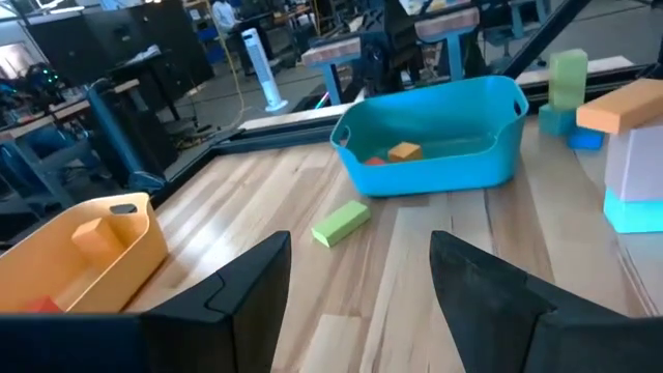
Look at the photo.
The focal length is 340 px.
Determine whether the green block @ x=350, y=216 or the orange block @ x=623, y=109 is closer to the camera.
The orange block.
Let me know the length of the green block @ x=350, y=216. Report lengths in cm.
6.3cm.
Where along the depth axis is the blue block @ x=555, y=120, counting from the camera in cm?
40.2cm.
